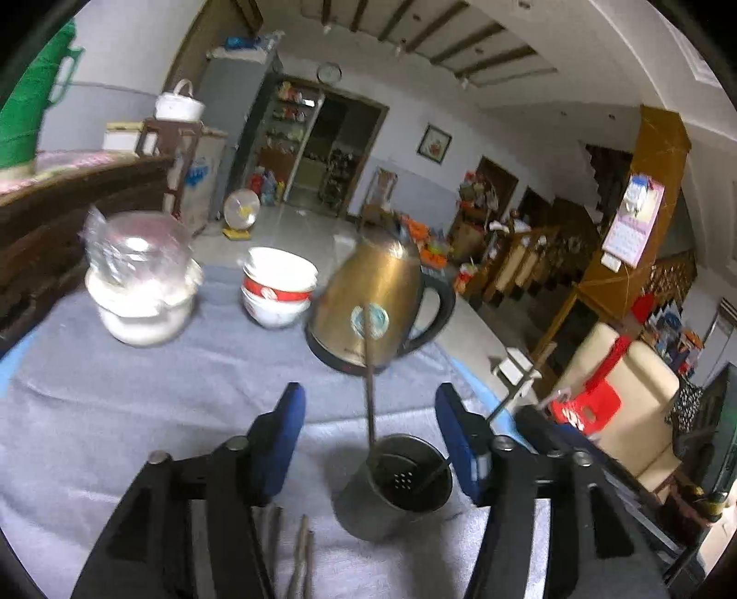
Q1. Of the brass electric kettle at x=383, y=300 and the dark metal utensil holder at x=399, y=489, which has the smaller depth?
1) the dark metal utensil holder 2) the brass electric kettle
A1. 1)

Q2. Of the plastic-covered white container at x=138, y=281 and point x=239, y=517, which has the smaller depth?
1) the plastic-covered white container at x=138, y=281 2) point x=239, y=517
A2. 2)

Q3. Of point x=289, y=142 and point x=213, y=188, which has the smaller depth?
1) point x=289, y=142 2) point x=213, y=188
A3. 2)

